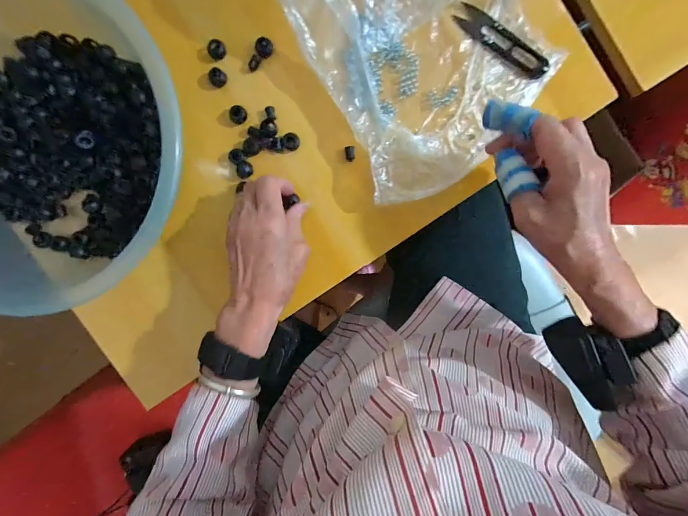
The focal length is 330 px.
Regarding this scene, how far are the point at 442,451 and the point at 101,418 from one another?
0.68 m

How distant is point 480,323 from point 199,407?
296 mm

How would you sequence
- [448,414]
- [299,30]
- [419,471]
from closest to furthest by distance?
[419,471] → [448,414] → [299,30]

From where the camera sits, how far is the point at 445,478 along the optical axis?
0.580 ft

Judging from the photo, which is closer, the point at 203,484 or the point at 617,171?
the point at 203,484

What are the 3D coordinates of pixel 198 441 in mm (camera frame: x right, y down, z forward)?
(-113, 143, 260)

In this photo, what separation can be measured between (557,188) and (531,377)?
182 mm

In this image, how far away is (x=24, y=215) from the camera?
35.5 centimetres

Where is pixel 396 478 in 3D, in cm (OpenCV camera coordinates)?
(2.8, 11.9, 18.0)

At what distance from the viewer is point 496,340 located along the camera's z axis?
35.4cm

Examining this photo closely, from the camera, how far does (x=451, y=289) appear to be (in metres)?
0.39

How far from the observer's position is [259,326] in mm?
281

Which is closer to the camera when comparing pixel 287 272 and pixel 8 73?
pixel 287 272

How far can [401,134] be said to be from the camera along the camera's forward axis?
0.32 metres

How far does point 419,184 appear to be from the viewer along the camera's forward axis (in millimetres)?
325

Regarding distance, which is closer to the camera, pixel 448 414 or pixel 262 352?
pixel 448 414

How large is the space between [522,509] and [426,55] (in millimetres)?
361

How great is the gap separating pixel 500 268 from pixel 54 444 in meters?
0.76

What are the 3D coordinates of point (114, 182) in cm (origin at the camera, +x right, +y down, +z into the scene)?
(-22.3, -7.3, 32.4)

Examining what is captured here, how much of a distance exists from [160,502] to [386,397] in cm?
18.8

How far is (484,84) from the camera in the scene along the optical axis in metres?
0.33

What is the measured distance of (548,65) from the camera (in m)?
0.32

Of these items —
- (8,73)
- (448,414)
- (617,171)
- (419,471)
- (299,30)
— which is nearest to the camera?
(419,471)
